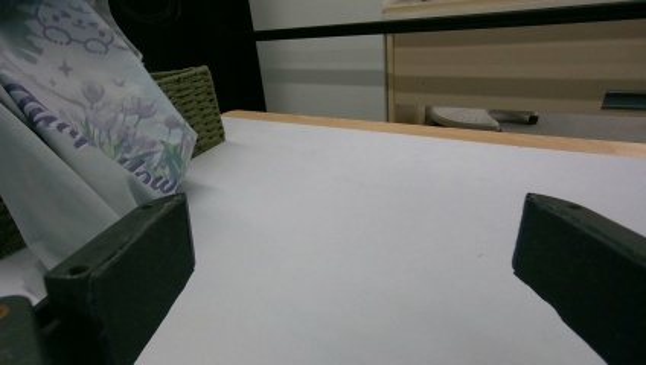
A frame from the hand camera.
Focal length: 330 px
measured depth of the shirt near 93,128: 316 mm.
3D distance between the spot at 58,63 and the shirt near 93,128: 70 mm.
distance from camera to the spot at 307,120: 645 mm.
